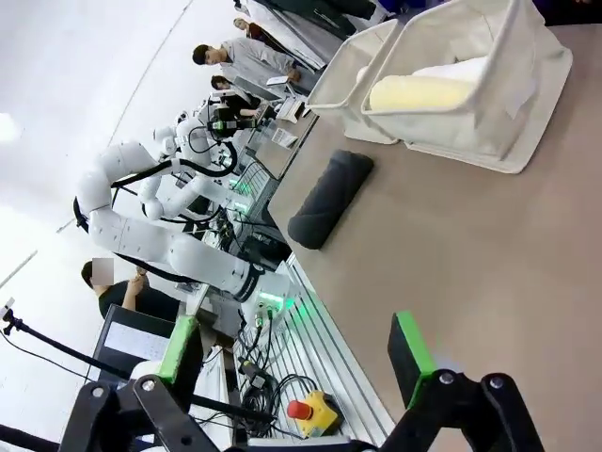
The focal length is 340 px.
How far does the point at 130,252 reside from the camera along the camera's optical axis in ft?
2.880

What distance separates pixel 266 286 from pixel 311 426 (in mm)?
504

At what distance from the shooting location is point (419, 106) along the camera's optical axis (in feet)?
1.245

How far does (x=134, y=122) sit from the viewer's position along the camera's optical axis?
172.04 inches

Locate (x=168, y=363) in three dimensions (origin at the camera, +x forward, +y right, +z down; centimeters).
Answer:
(10.4, -4.5, 4.4)

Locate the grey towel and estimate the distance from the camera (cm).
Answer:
(329, 198), 66.1 cm

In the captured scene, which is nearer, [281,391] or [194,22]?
[281,391]

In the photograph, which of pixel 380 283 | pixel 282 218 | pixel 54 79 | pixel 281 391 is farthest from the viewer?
pixel 54 79

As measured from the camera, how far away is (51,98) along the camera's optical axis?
3689 mm

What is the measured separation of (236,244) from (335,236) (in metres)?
1.561

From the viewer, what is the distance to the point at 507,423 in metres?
0.069

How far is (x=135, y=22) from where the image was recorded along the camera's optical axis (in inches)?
157.81

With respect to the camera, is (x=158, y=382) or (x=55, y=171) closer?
(x=158, y=382)

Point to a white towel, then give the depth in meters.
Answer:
[456, 69], 0.421 meters

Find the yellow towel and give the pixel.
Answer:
(419, 92)

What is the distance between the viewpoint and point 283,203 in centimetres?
103.2

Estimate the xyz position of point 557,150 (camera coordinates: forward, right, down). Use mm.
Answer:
(306, 294, -95)

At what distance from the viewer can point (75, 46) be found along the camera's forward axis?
3.658 meters

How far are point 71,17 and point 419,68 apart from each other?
551.5 cm

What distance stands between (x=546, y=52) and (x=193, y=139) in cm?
99.2
